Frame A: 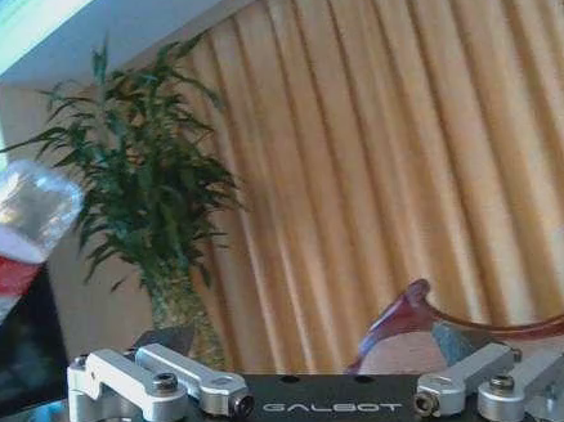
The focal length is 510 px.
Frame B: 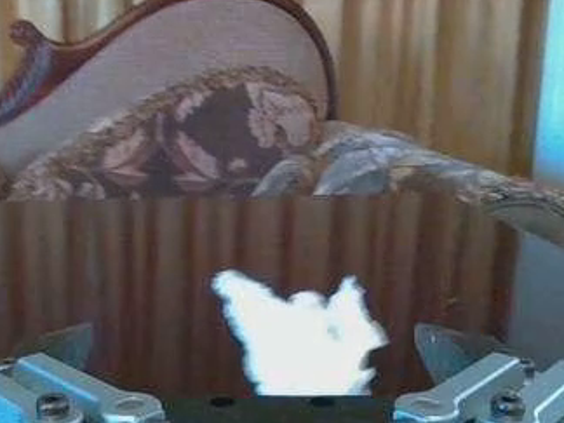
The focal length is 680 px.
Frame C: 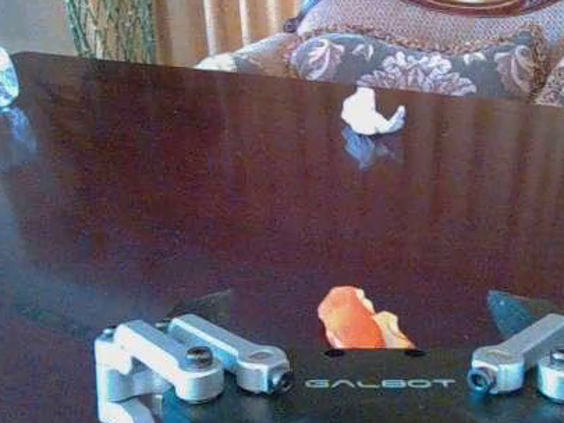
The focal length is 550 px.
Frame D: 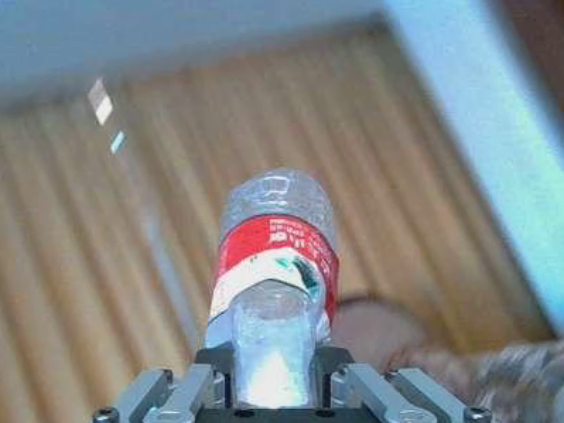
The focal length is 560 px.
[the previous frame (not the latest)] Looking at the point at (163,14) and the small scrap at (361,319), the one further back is the point at (163,14).
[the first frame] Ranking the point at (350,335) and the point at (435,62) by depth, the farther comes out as the point at (350,335).
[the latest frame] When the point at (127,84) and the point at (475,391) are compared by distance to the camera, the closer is the point at (475,391).
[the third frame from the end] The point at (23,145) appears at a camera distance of 5 ft.
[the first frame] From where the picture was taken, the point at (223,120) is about 9 ft away.
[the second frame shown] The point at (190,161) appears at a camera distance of 5 ft.
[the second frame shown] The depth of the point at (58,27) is 7 ft.
